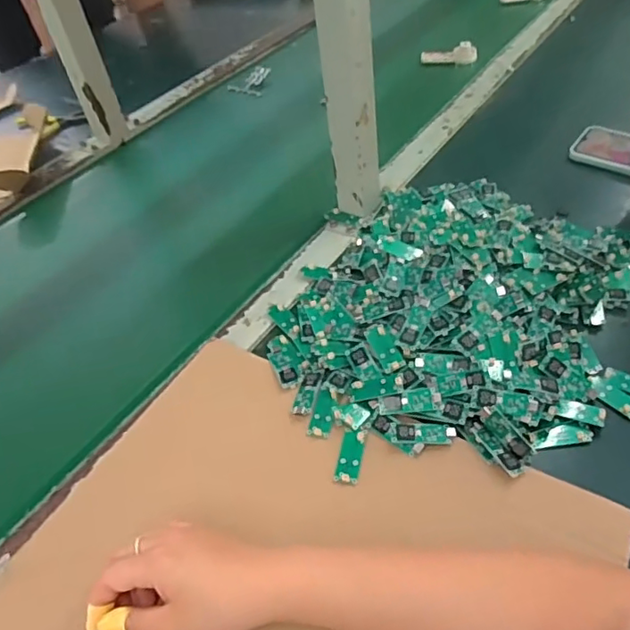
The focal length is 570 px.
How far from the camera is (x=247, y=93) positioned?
0.961 metres

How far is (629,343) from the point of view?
0.513 meters

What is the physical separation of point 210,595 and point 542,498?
0.244 metres

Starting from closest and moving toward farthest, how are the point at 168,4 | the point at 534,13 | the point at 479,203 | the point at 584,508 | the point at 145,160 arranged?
the point at 584,508
the point at 479,203
the point at 145,160
the point at 534,13
the point at 168,4

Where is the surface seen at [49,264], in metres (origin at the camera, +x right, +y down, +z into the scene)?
(-0.358, -0.068, 0.802)

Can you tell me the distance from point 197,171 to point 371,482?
0.613 m

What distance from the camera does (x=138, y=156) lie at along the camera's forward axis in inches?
35.00

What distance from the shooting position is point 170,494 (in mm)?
458

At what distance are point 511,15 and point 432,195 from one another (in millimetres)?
644

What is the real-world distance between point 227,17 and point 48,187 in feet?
2.170

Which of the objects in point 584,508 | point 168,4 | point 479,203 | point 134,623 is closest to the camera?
point 134,623

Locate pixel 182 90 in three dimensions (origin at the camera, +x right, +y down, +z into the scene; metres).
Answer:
(-0.219, -0.374, 0.974)

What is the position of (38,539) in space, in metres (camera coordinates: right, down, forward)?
(-0.206, 0.168, 0.441)

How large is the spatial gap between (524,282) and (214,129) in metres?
0.595

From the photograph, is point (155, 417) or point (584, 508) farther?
point (155, 417)

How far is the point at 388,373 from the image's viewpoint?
19.17 inches

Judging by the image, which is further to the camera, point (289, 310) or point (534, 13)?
point (534, 13)

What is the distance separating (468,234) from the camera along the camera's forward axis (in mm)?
572

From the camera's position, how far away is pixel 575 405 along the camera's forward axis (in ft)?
1.501

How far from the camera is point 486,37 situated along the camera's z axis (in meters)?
0.987

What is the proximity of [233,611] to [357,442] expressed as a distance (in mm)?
162

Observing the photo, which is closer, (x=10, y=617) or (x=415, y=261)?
(x=10, y=617)

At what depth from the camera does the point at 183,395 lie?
52.3cm
